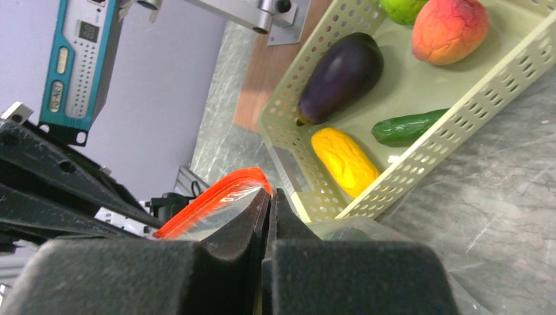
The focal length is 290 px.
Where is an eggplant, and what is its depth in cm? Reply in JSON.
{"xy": [346, 75], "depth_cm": 33.3}
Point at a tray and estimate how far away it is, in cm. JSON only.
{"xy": [514, 65], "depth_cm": 19.8}
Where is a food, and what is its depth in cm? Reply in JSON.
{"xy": [452, 22], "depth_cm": 25.0}
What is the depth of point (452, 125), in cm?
23.0
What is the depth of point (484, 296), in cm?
25.0
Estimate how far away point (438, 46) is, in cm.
26.5
